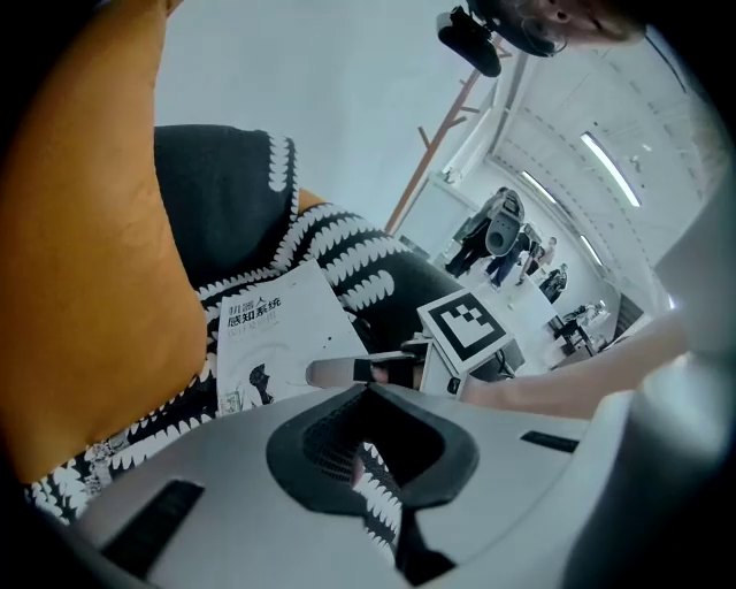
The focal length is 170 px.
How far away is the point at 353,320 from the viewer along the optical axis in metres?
0.323

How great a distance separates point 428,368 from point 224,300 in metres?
0.320

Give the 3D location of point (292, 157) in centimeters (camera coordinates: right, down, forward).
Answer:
(-16.2, -30.1, 29.9)

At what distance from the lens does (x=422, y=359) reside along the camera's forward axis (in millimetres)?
134

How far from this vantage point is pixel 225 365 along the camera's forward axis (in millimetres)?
180

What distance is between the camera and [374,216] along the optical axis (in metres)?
1.029

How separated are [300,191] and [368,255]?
0.249 m

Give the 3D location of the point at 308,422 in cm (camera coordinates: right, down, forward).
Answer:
(-2.5, 5.3, 6.1)

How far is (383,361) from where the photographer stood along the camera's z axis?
0.466ft

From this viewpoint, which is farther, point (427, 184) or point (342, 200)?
point (427, 184)

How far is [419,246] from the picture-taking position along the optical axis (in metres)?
1.636

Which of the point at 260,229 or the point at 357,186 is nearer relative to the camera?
the point at 260,229

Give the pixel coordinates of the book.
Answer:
(282, 334)

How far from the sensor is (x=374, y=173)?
69.3cm

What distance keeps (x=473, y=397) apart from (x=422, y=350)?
0.058 m

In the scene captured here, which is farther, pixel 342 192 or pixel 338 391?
pixel 342 192

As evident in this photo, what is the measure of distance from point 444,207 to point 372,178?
3.104ft

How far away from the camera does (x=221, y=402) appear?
14.8cm
